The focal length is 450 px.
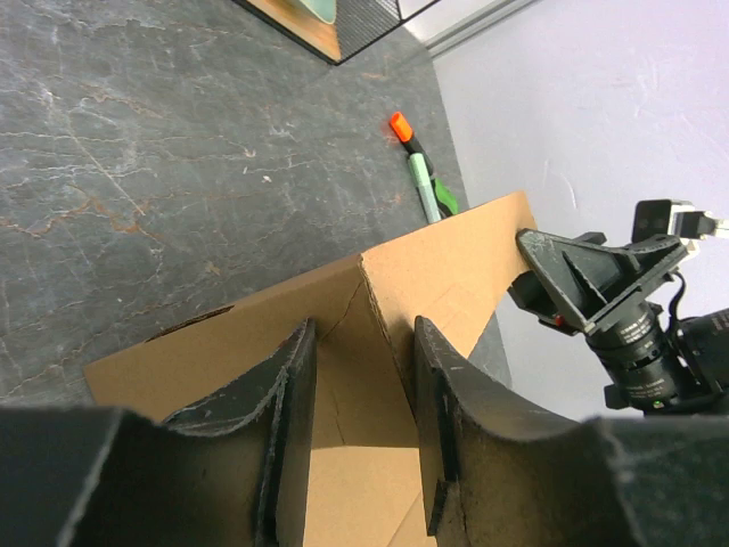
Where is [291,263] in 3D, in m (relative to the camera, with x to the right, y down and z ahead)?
(-0.067, -0.009, 0.374)

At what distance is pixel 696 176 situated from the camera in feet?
2.135

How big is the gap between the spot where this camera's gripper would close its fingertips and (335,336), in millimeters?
11

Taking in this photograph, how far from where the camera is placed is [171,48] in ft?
1.063

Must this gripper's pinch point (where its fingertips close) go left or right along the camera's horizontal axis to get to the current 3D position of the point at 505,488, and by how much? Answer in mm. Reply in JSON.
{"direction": "right", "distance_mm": 18}

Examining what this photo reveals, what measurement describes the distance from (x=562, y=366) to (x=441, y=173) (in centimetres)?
38.1

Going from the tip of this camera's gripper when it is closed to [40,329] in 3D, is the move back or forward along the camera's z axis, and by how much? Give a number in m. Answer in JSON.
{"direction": "forward", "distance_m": 0.065}

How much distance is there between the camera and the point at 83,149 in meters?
0.253

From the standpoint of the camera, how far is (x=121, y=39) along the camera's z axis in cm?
29.1

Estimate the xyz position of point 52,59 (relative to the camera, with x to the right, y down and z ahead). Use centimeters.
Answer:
(-18.0, -12.2, 25.1)

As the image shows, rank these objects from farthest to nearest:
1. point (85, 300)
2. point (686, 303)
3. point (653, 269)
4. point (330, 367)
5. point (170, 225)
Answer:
point (686, 303)
point (653, 269)
point (170, 225)
point (85, 300)
point (330, 367)

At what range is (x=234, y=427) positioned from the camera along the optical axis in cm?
6.4

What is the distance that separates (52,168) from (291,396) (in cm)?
22.5

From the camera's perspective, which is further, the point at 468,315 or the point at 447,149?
the point at 447,149

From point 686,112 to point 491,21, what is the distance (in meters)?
0.361

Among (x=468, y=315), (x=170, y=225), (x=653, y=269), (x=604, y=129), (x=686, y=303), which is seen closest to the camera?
(x=468, y=315)

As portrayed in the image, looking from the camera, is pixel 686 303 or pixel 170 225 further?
pixel 686 303

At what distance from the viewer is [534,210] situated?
0.773 m

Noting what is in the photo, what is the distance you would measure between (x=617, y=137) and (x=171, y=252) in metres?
0.700

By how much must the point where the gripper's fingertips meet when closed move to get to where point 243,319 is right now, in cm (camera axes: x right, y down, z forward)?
(-4.4, -0.3, 0.9)

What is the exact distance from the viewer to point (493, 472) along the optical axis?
0.160ft

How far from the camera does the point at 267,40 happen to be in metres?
0.422

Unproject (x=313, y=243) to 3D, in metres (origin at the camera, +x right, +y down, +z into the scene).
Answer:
(-0.052, -0.028, 0.406)

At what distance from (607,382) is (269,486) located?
2.521 ft

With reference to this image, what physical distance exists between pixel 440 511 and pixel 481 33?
0.904 meters

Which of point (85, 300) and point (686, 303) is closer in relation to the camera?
point (85, 300)

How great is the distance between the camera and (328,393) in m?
0.151
